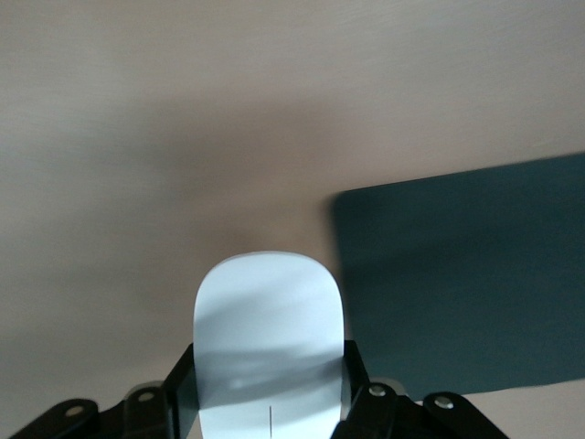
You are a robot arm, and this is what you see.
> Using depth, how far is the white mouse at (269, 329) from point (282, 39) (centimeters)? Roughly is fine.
My estimate is 13 centimeters.
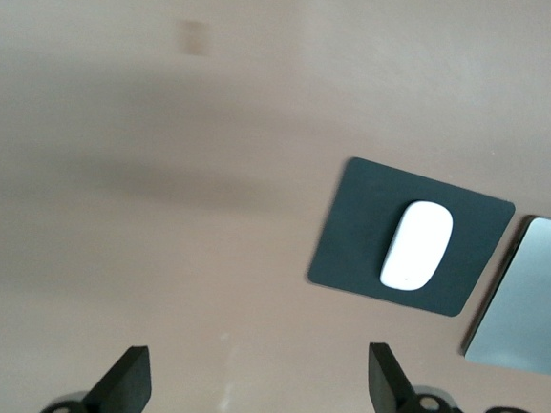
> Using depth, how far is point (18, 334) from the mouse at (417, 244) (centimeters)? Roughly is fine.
My estimate is 51 centimeters.
